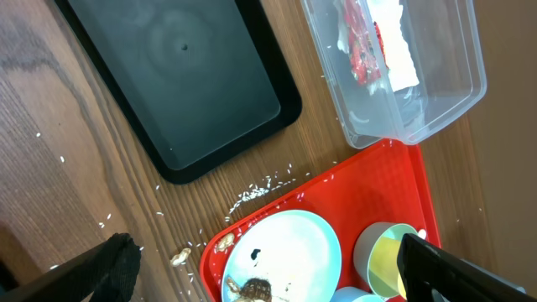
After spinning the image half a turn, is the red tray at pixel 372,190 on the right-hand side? no
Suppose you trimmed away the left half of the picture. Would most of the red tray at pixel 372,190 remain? yes
